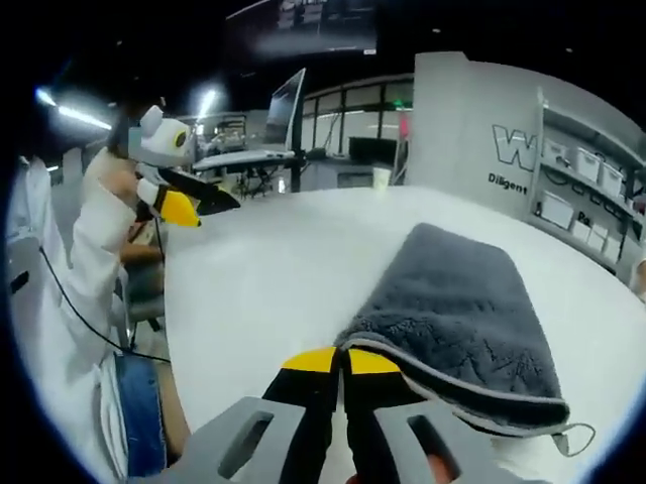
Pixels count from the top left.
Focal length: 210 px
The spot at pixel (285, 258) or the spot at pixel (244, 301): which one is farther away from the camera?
the spot at pixel (285, 258)
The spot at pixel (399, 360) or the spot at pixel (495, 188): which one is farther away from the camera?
the spot at pixel (495, 188)
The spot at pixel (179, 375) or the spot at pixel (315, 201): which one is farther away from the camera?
the spot at pixel (315, 201)
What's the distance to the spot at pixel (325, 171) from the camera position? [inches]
about 88.5 in
